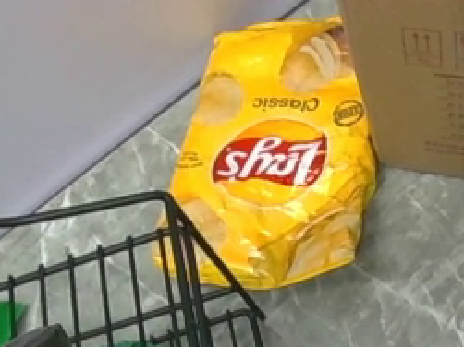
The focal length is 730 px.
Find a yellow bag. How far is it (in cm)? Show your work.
Position in the image: (276, 170)
Endpoints: (175, 177), (366, 134)
Apparent size = sqrt((366 - 175)**2 + (177 - 134)**2) = 196 px
Real size ~ 14.5 cm
Distance from the camera = focal length * real size / apparent size = 730 * 14.5 / 196 = 54.0 cm
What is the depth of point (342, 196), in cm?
50.6
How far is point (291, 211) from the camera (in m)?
0.511
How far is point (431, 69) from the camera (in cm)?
42.0
